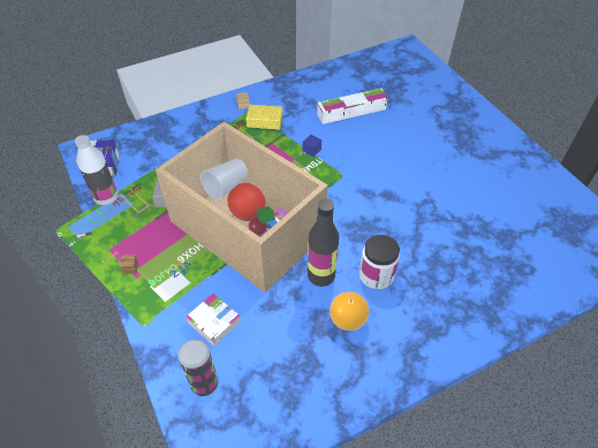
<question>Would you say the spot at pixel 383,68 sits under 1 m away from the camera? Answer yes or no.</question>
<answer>No</answer>
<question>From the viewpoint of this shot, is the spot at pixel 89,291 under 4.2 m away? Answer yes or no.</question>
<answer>Yes</answer>
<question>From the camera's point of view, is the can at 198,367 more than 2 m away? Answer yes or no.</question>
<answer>No</answer>
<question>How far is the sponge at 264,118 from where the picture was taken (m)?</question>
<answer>About 1.43 m.</answer>
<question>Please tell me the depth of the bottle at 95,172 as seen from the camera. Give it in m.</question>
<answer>The bottle at 95,172 sits about 1.20 m away.</answer>
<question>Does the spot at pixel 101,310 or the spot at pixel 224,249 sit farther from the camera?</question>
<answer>The spot at pixel 101,310 is further away.</answer>
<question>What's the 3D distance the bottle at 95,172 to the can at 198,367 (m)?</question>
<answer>0.56 m</answer>
